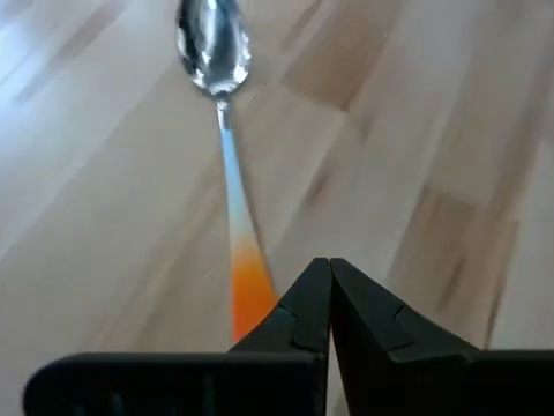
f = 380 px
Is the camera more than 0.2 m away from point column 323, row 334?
No.

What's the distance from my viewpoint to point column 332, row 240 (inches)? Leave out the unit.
5.9

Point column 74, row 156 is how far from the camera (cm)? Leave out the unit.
16.5

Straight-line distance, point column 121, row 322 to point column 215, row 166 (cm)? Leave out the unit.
7.1

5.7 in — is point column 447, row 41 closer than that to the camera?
No.

